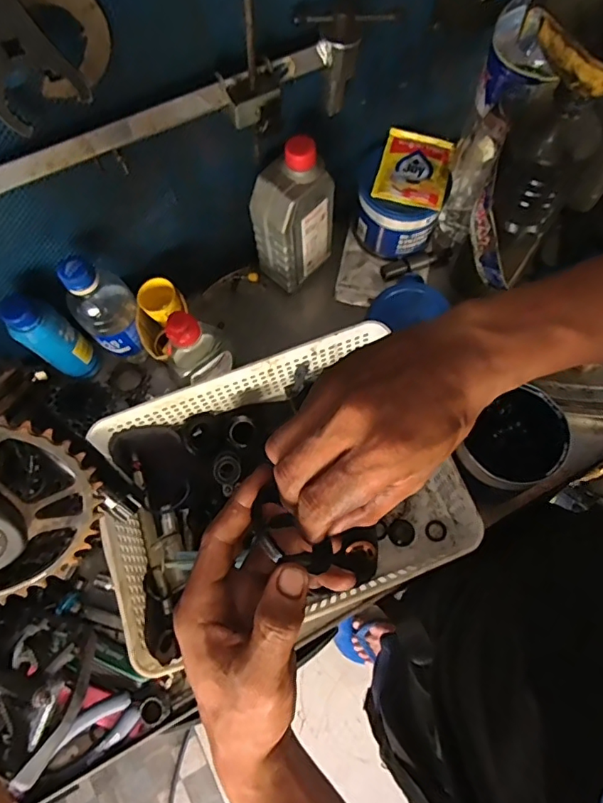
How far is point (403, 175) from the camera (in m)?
0.572
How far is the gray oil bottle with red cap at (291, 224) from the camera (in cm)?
56.6
